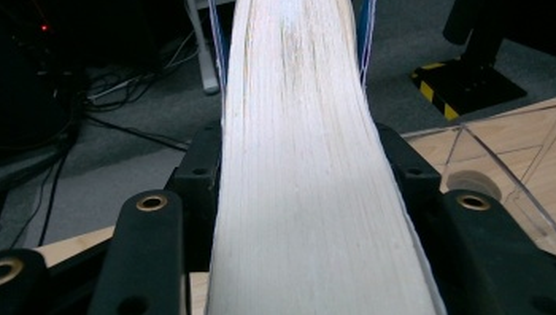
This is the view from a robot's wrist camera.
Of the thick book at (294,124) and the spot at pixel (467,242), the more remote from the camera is the thick book at (294,124).
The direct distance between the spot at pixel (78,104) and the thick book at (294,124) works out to 172.0 cm.
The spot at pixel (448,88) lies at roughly 142.1 cm from the camera.
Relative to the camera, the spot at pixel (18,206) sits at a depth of 122.1 cm.
